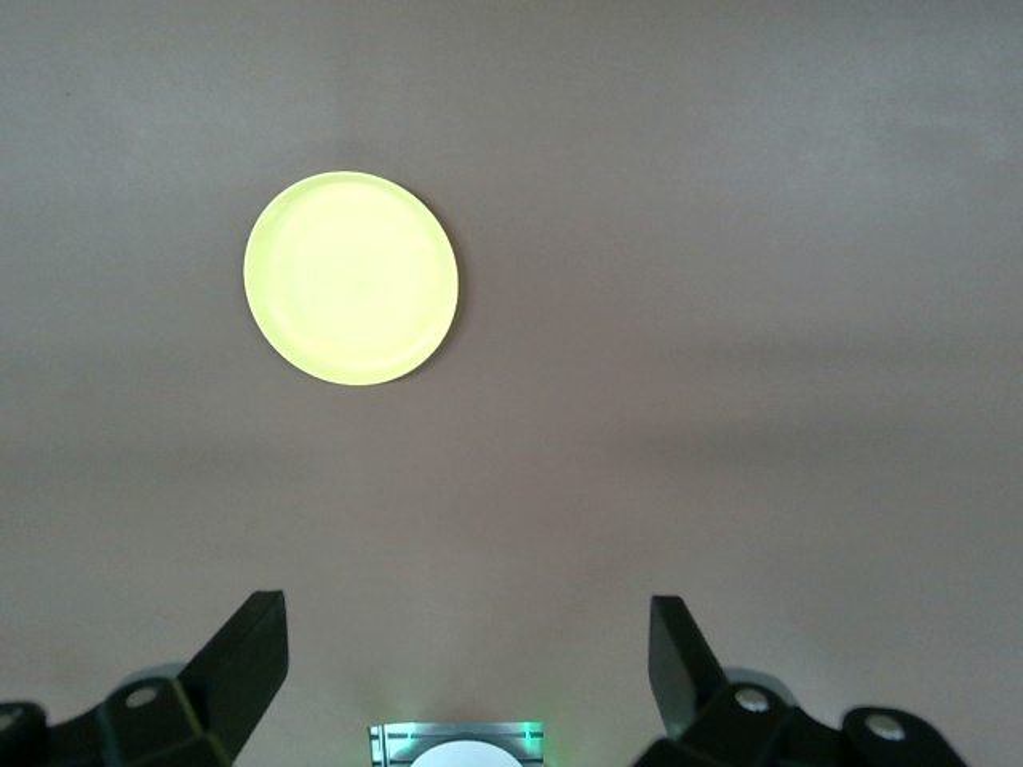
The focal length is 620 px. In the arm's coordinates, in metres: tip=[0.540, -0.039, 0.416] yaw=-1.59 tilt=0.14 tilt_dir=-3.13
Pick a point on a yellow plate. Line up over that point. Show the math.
Yellow plate: pixel (349, 259)
Spot straight below the gripper: (496, 336)
Gap right in the picture ≈ -0.128 m
Gap up in the picture ≈ 0.073 m
Picture right, in the arm's axes = (cos(yaw), sin(yaw)) = (cos(-1.59), sin(-1.59)) = (-0.019, -1.000)
Picture up, in the arm's axes = (-sin(yaw), cos(yaw)) = (1.000, -0.019)
Move = gap right × picture right + gap up × picture up = -0.128 × (-0.019, -1.000) + 0.073 × (1.000, -0.019) = (0.075, 0.127) m
New position = tip + move = (0.540, -0.039) + (0.075, 0.127) = (0.615, 0.088) m
Length of the move = √(0.075² + 0.127²) = 0.147 m
Already lined up (within 0.02 m)? 0.147 ≥ 0.02, so no
